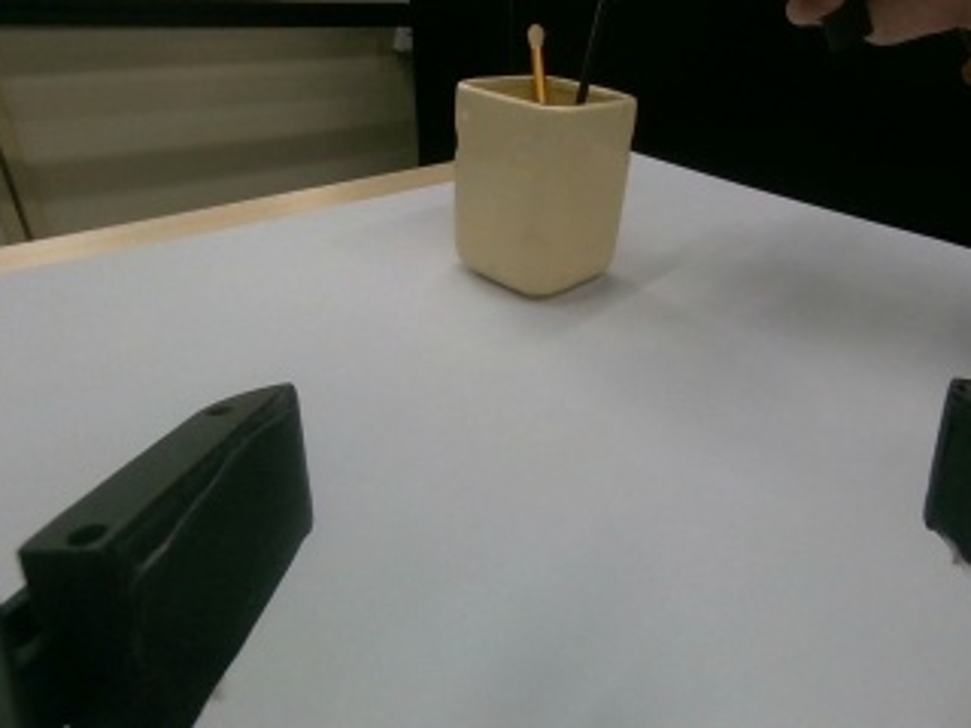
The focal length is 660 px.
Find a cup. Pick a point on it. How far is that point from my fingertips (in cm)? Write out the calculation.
Where the fingertips would meet: pixel (609, 408), depth ~ 11.4 cm
Cup: pixel (541, 183), depth ~ 35.1 cm
Forward = object depth - fingertip depth = 35.1 - 11.4 = 23.7 cm
Right of the fingertips ~ -1.6 cm
Down from the fingertips ~ -10.4 cm
Straight-line distance = sqrt(forward**2 + right**2 + down**2) = sqrt(23.7**2 + (-1.6)**2 + (-10.4)**2) = 25.9 cm
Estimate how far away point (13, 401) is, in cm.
26.7
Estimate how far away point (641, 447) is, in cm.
28.2
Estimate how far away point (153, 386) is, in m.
0.285
